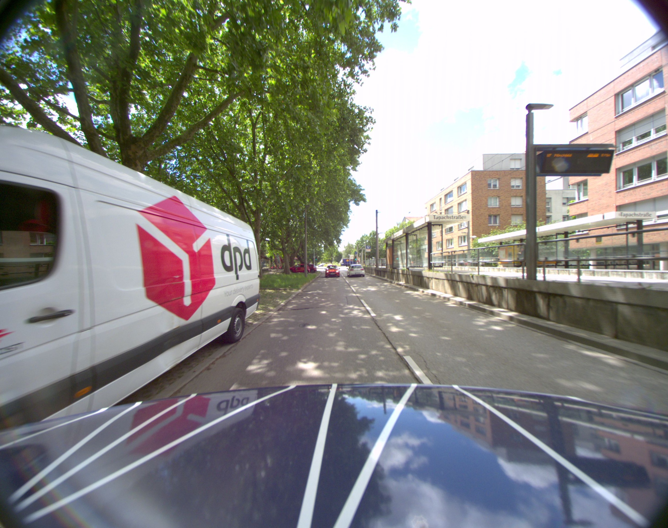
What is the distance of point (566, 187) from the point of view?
3733 centimetres

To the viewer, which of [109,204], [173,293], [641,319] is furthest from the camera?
[641,319]

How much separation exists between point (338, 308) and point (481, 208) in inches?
1406

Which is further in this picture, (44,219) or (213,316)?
(213,316)

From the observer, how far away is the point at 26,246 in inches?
65.1

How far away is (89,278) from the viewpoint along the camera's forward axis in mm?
1891

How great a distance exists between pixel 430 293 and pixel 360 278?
14.2 m

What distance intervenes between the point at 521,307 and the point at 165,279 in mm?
7279

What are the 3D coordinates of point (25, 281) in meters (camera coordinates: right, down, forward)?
(-2.07, 0.10, 1.57)

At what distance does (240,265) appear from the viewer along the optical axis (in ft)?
15.9

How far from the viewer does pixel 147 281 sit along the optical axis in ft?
8.11

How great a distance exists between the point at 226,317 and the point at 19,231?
2.83 metres

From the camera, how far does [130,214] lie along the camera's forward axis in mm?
2363

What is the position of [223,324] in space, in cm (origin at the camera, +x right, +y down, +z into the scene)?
(-196, 101, 410)

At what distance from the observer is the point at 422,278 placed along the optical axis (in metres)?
12.3

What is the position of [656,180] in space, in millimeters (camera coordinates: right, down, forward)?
(20998, -5620, 15361)

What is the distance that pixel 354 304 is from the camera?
31.6 feet

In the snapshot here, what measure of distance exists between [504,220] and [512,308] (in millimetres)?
36726

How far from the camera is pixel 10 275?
1576mm

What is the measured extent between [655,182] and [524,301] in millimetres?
19773

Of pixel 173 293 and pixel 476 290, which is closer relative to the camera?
pixel 173 293

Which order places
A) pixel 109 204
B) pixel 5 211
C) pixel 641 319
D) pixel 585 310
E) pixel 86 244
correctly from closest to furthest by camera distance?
pixel 5 211 < pixel 86 244 < pixel 109 204 < pixel 641 319 < pixel 585 310

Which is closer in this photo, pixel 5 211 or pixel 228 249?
pixel 5 211
